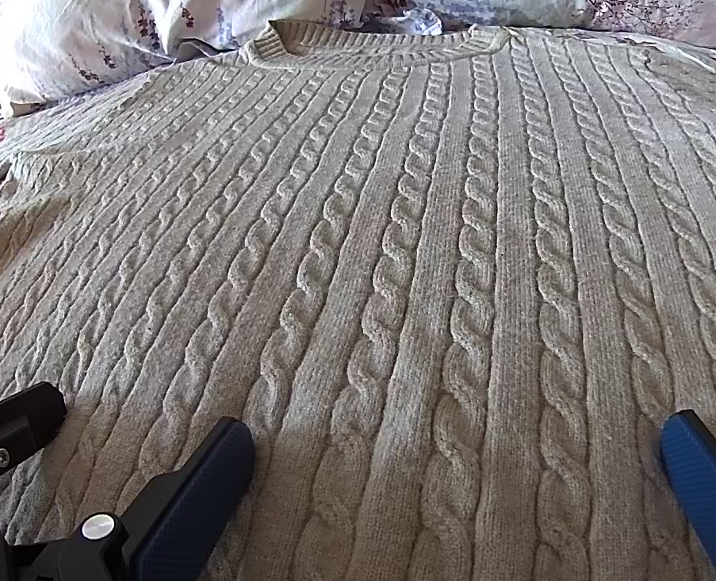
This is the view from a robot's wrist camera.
### Does the spot at pixel <465, 105> fall at a range of less than 40 centimetres from the camera? Return JSON.
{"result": true}

### Can you tell how far the spot at pixel <641, 97> is from the camera (cm)? Return JSON.
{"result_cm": 23.6}

### The spot at pixel <458, 140> or the spot at pixel <175, 57>: which one is farther away from the camera? Return JSON.
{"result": "spot at pixel <175, 57>"}

### Is the gap between the camera and the spot at pixel <64, 297> smaller than 26 centimetres? Return JSON.
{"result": true}

### If I drew a straight line from the spot at pixel <641, 97> to the spot at pixel <64, 297>, how long would it be (cm)? Return JSON.
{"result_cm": 31.4}

### distance from the spot at pixel <175, 57> to the spot at pixel <465, 105> (cm)? Return JSON.
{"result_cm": 34.2}

### Measure the straight-line distance from the spot at pixel <458, 140> to the spot at pixel <248, 424>. (Unit: cm) Return JSON.
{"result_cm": 16.2}

### Estimate how far from the lens the spot at pixel <266, 506> is. (Unit: cm) Return JSON.
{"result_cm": 10.5}

